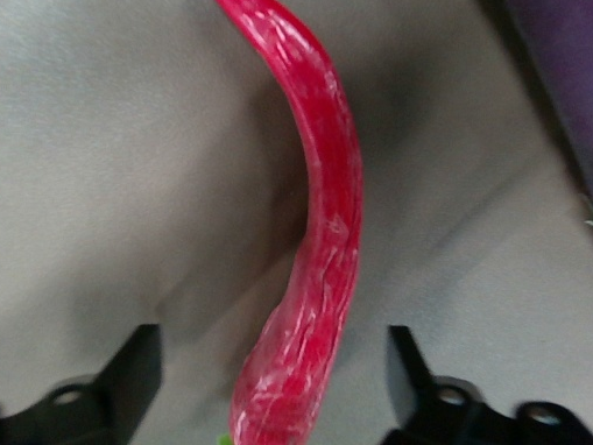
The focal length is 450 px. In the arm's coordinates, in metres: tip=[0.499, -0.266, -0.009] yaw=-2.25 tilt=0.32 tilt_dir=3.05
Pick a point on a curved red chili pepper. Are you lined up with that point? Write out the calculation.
Curved red chili pepper: at (280, 389)
Going straight down, the gripper lands at: (274, 341)
Gap right in the picture ≈ -0.002 m
Gap up in the picture ≈ 0.005 m (measured parallel to the ground, though from here the point appears below the landing spot)
Picture right, in the arm's axes = (cos(yaw), sin(yaw)) = (cos(-2.25), sin(-2.25)) = (-0.628, -0.778)
Picture up, in the arm's axes = (-sin(yaw), cos(yaw)) = (0.778, -0.628)
Move = gap right × picture right + gap up × picture up = -0.002 × (-0.628, -0.778) + 0.005 × (0.778, -0.628) = (0.005, -0.002) m
Goal = tip + move = (0.499, -0.266) + (0.005, -0.002) = (0.504, -0.268) m
Distance to move = √(0.005² + (-0.002)²) = 0.005 m
Lined up (within 0.02 m)? 0.005 < 0.02, so yes
